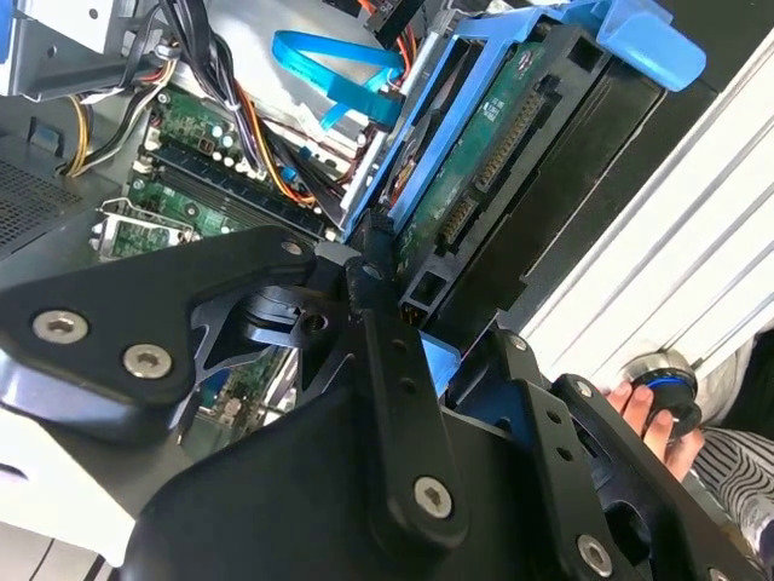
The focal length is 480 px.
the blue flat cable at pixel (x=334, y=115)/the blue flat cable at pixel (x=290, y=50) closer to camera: blue flat cable at pixel (x=290, y=50)
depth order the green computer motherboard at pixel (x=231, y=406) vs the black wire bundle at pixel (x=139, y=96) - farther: green computer motherboard
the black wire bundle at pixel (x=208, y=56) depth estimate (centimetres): 26
